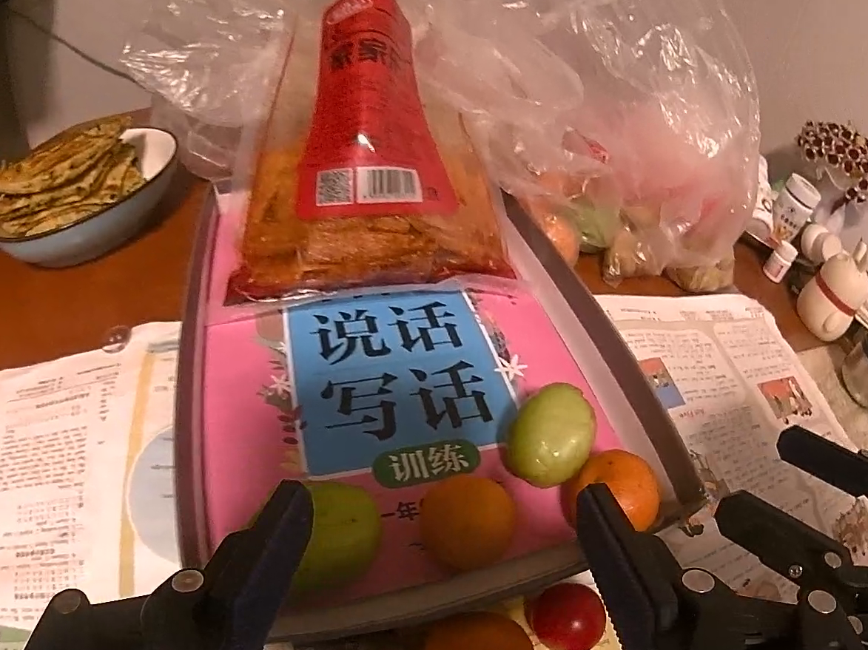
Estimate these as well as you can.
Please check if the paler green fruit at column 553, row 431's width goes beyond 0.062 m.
no
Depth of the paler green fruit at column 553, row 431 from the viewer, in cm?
19.1 cm
